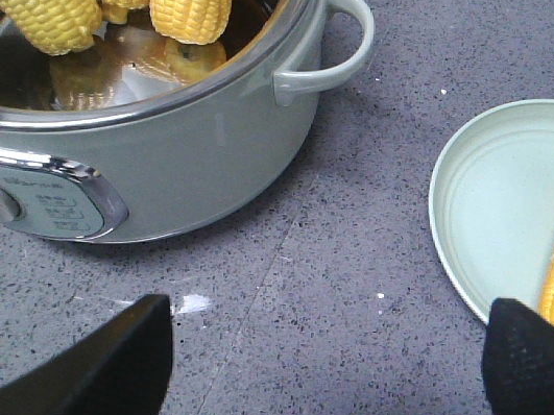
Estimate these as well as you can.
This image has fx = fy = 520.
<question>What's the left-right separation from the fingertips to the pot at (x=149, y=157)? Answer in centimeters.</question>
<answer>The side-to-side move that centers the gripper on the pot at (x=149, y=157) is 8.5 cm to the left.</answer>
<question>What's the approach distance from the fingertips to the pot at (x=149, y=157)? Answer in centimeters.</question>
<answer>Only counting the approach direction, the pot at (x=149, y=157) is forward of the fingertip plane by 13.4 cm.</answer>
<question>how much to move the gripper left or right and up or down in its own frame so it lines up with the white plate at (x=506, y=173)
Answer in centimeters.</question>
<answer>Aligning the claw with the white plate at (x=506, y=173) in the gripper's own frame takes 12.6 cm to the right and 4.2 cm down.</answer>
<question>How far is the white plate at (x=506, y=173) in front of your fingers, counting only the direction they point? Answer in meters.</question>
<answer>Only counting the approach direction, the white plate at (x=506, y=173) is forward of the fingertip plane by 0.254 m.</answer>
